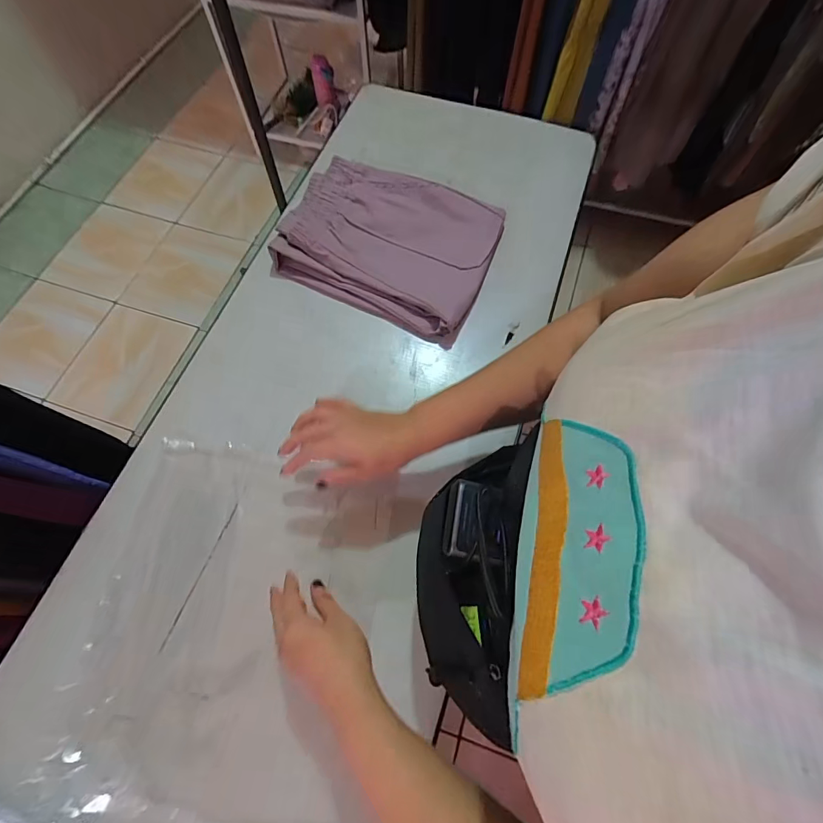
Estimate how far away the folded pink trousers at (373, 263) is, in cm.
63.4
